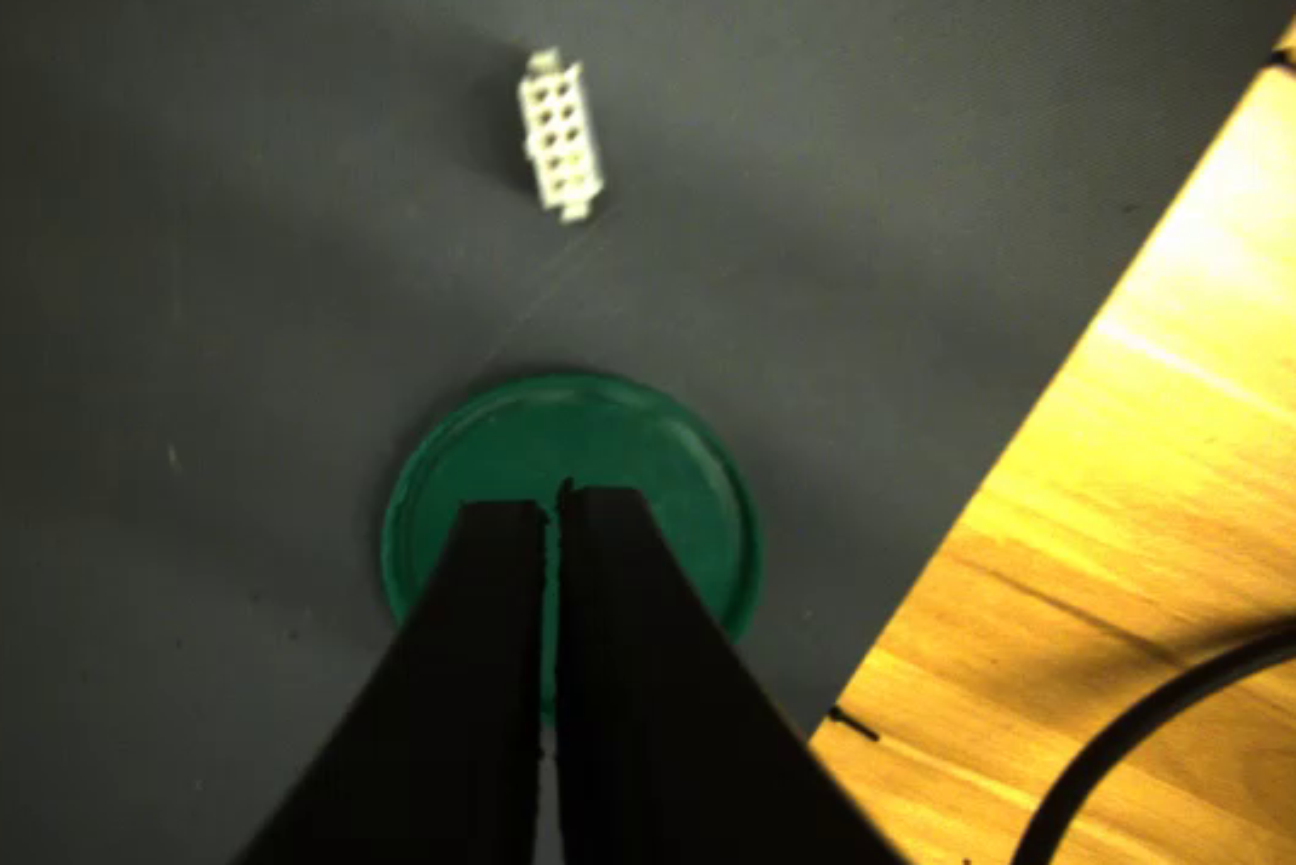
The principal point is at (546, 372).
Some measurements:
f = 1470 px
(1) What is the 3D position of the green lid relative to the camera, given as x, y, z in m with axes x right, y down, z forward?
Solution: [-0.003, 0.012, 0.284]
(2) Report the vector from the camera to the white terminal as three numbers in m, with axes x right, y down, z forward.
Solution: [0.002, -0.043, 0.260]
